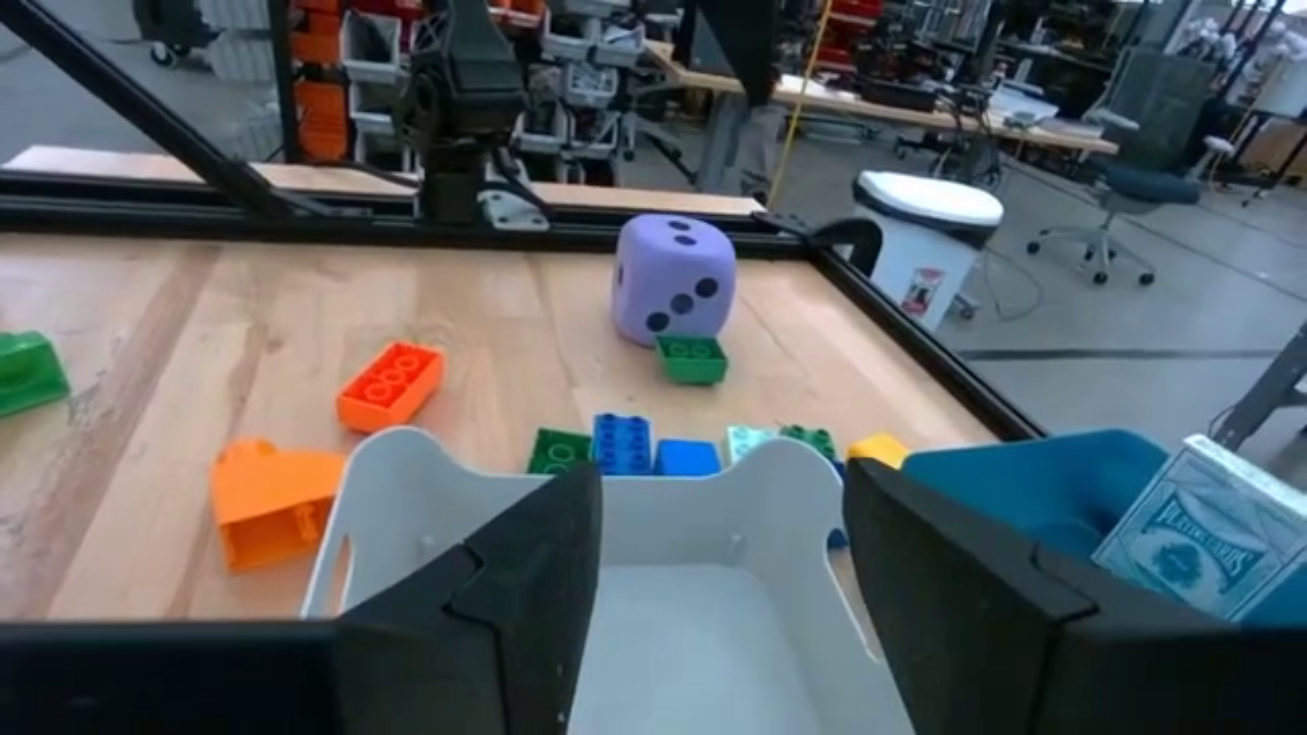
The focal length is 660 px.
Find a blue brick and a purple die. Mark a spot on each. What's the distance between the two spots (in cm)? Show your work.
Blue brick: pixel (687, 458), depth ≈ 34.8 cm
Purple die: pixel (674, 276), depth ≈ 46.6 cm
Gap in the image plane ≈ 11.2 cm
Depth gap = 46.6 − 34.8 = 11.8 cm
Total distance = √(gap in the image plane² + depth gap²) = √(11.2² + 11.8²) = 16.3 cm
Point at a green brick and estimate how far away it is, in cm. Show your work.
Position in the image: (33, 380)
Edge pixels: (34, 333), (34, 405)
Size in the image = 405 − 333 = 72 px
Real size ≈ 3.7 cm
Depth = focal length × real size / size in the image = 660 × 3.7 / 72 = 33.9 cm
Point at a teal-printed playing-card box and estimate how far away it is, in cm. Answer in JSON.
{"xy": [1205, 544], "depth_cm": 32.9}
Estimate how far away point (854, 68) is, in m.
2.607
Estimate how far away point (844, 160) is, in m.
4.581
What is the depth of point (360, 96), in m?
2.023
